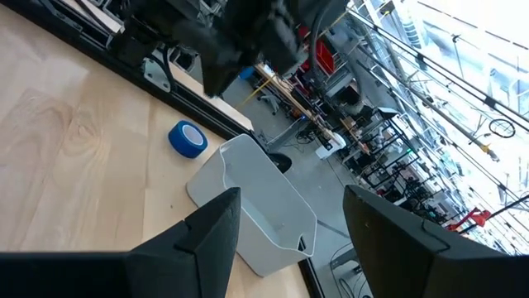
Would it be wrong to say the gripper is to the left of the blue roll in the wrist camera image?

Yes.

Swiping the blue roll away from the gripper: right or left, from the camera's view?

Left.

